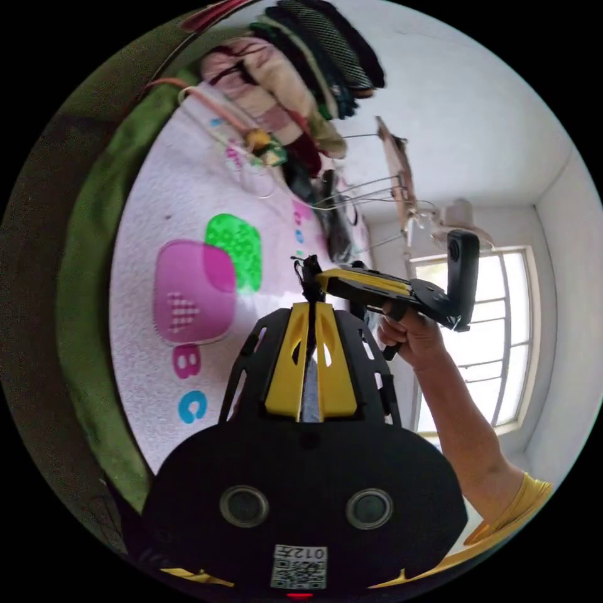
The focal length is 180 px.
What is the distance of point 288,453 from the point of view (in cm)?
4.3

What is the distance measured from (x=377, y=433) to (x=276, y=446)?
33 mm

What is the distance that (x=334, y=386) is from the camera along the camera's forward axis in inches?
2.75

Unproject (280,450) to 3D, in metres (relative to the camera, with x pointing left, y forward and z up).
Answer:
(0.007, 0.044, -0.044)

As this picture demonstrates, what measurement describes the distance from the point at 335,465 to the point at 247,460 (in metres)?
0.027

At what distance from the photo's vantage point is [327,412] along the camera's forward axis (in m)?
0.061

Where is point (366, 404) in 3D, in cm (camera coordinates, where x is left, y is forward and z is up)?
(-2.5, 6.2, -3.9)

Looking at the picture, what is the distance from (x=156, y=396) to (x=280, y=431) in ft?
0.697

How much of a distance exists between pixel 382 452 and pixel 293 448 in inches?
1.14

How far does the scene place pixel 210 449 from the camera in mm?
41

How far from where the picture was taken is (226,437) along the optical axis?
46 mm

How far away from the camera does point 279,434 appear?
1.89 inches

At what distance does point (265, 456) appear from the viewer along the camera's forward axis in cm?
4.2

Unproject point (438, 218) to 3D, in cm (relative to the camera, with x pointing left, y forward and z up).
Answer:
(-50.5, 49.9, 33.4)

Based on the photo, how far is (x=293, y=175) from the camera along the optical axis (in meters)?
0.445

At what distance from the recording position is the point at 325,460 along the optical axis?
0.041m

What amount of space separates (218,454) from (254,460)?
12mm
